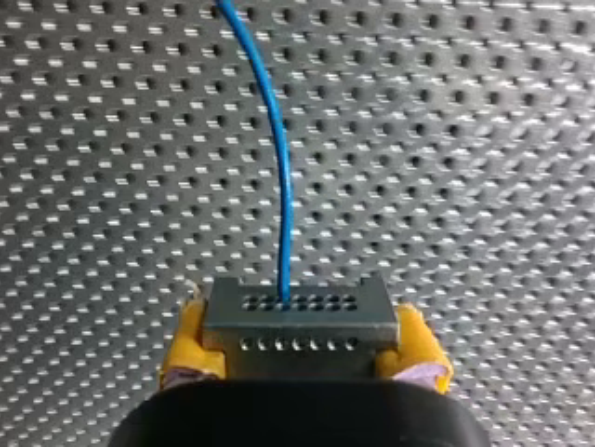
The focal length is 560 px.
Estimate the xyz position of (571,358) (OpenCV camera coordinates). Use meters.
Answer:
(0.199, 0.098, 0.408)

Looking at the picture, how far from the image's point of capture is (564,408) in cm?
42.9

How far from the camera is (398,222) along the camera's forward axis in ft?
1.196

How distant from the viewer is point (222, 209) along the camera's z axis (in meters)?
0.369

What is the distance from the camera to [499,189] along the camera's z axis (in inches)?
13.88

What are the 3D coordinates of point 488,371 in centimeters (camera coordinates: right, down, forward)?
(14.1, 11.0, 41.5)

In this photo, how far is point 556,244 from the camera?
36.8cm

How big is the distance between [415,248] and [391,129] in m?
0.083

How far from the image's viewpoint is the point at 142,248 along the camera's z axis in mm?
377

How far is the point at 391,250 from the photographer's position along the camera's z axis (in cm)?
37.3

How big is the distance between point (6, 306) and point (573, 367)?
41.6 centimetres

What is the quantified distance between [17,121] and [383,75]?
221mm

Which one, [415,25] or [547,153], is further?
[547,153]

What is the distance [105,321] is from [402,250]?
220mm

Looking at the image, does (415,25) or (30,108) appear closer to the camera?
(415,25)

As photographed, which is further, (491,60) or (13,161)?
(13,161)

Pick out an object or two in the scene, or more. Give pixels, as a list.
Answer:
- grey connector (300, 315)

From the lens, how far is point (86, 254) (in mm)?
379
